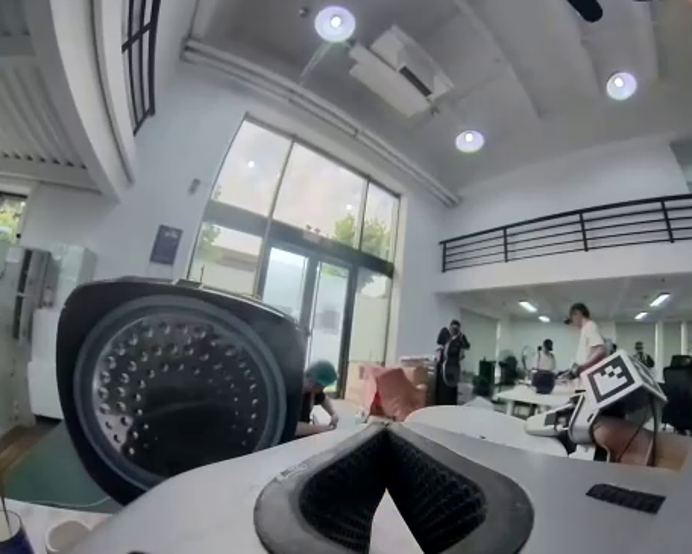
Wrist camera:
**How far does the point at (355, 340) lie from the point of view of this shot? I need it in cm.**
416.5cm.

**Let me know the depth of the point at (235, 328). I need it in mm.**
223mm.

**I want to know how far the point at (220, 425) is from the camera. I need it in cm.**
21.2cm.

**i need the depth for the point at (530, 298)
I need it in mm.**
4133mm.

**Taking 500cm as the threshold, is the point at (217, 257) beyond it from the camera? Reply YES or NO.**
NO.

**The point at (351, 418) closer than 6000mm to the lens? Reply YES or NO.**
YES.

